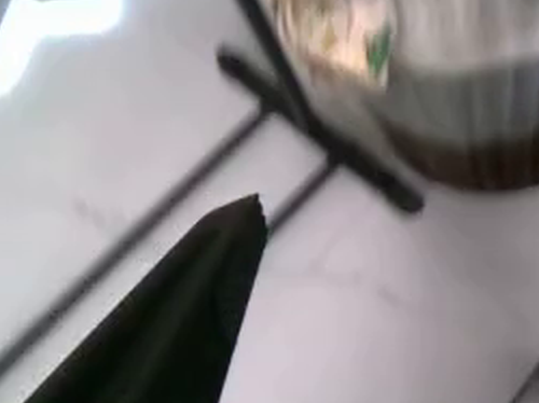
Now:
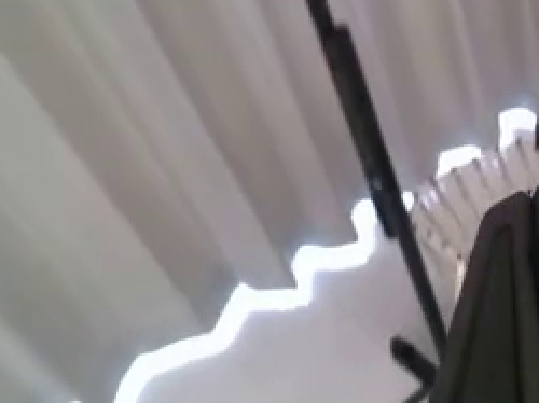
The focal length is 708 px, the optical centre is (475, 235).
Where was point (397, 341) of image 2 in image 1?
[223, 54]
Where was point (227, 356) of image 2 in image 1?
[15, 96]
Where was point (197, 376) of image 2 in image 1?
out of view
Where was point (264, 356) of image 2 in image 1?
[60, 87]
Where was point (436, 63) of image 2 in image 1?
out of view
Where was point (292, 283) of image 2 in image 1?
out of view
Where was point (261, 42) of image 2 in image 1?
out of view
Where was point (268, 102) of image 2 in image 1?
out of view
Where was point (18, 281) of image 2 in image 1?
out of view
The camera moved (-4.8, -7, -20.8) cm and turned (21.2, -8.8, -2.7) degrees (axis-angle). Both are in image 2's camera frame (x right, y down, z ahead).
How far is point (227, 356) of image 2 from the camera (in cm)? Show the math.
In image 1: (15, 96)
Lens distortion: too large to triangulate
Depth ≈ 140.3 cm
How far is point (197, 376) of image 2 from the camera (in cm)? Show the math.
In image 1: out of view, so can't triangulate
Depth ≈ 137.7 cm
